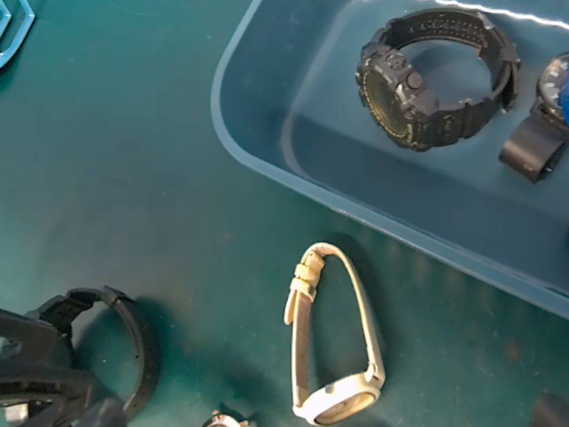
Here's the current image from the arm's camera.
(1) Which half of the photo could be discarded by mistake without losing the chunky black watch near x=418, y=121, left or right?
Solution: left
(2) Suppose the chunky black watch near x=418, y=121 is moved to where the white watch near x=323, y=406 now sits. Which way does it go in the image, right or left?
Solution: left
